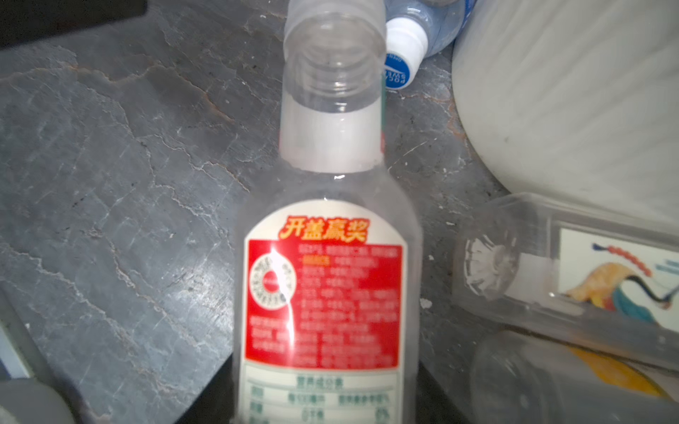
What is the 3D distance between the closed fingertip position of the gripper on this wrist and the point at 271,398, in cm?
4.0

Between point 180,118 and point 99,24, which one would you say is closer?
point 99,24

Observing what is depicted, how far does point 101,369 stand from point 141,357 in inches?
0.99

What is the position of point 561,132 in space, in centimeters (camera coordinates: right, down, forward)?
(11.2, -3.5, 11.3)

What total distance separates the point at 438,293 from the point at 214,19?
0.854 feet

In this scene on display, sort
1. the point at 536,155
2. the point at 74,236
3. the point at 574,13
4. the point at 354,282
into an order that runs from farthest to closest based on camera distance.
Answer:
1. the point at 74,236
2. the point at 536,155
3. the point at 574,13
4. the point at 354,282

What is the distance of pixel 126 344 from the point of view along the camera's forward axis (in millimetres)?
151

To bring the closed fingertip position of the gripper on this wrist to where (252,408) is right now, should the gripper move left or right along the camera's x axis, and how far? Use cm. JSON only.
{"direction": "left", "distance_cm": 1.6}

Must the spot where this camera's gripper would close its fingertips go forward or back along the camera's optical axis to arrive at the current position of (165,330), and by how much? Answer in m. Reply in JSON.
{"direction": "forward", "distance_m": 0.057}

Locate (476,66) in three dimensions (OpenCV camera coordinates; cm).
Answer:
(9.4, -8.5, 14.7)

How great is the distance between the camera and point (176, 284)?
0.515 feet

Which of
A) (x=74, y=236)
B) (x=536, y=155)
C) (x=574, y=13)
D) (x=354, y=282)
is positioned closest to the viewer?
(x=354, y=282)

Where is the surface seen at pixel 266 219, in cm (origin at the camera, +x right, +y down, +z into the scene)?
(-1.5, 0.2, 6.4)

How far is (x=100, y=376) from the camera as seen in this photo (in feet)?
0.485

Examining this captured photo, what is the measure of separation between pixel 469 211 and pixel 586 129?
70mm

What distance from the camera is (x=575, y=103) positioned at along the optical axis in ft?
0.334

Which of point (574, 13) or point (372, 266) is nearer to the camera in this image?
point (372, 266)

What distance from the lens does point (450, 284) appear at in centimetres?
15.4

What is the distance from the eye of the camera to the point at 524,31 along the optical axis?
0.111 m

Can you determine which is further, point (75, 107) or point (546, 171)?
point (75, 107)

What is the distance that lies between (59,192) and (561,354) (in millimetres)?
311

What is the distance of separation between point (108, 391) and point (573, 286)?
24.9 cm

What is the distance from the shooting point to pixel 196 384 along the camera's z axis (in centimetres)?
14.6

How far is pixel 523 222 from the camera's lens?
0.355 ft

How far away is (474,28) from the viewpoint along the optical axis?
15.0 cm

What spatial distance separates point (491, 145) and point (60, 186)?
0.983 feet

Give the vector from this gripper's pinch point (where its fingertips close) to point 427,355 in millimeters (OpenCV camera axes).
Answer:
(65, 33, 52)
